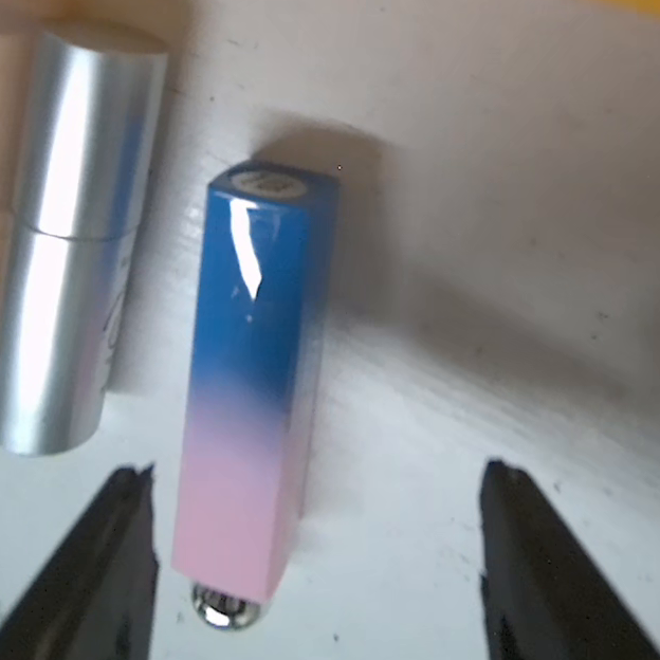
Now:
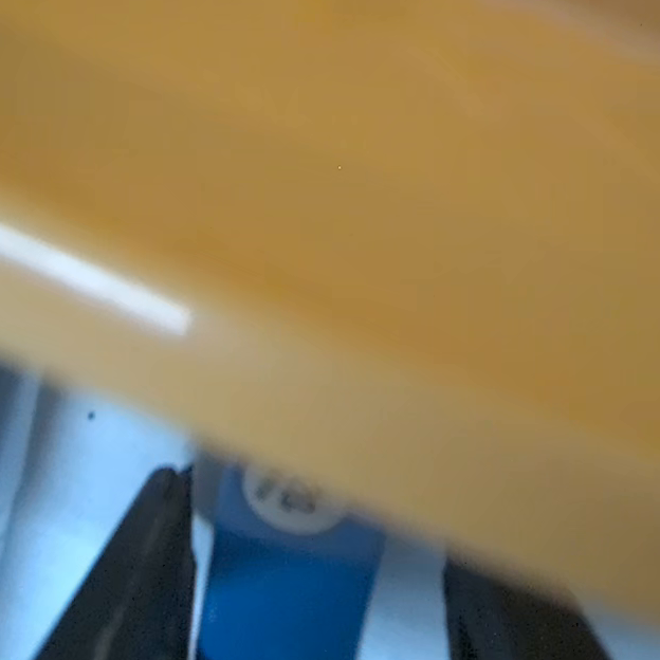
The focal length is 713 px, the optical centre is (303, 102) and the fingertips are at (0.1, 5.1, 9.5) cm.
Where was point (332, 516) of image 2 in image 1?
[299, 190]
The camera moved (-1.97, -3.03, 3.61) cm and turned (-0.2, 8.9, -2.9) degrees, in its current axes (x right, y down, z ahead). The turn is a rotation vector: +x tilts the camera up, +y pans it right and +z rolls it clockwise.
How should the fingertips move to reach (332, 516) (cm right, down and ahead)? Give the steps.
In image 1: (299, 190)
Lens distortion: small
Without the rotation = (299, 190) rotated by (0.2, -8.9, 2.9) degrees = (183, 185)
Shift in y = 185 − 516 = -331 px
Pixels from centre = 185 − 102 = 83 px
Depth = (focal length × move down − pixels from centre × move ahead) / shift = (713 × (-3.03) − 83 × 3.61) / (-331) = (-2160.39 − 299.63) / (-331) = -2460.02 / (-331) = 7.4 cm
Right of the camera ≈ 0.3 cm
Down from the camera ≈ 4.0 cm
Offset = (right, down, depth) − fingertips = (0.3, 4.0, 7.4) − (0.1, 5.1, 9.5) = (0.2, -1.1, -2.1) cm
Between the fingers? no
